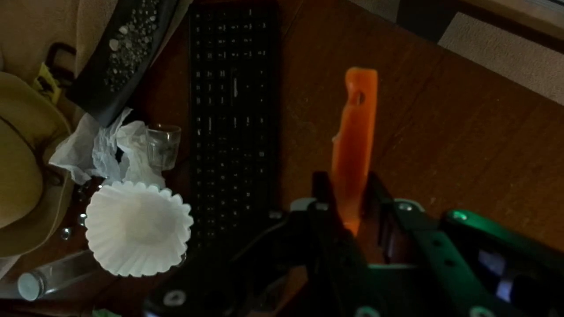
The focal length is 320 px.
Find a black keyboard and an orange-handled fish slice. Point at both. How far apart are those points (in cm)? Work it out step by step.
Black keyboard: at (234, 36), depth ≈ 45.7 cm
Orange-handled fish slice: at (353, 140), depth ≈ 15.2 cm
Gap across the image ≈ 19.4 cm
Depth gap = 45.7 - 15.2 = 30.5 cm
Distance = √(gap across the image² + depth gap²) = √(19.4² + 30.5²) = 36.1 cm
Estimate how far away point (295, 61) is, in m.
0.46
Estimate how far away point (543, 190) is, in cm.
38.5
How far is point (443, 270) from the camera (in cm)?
8.5
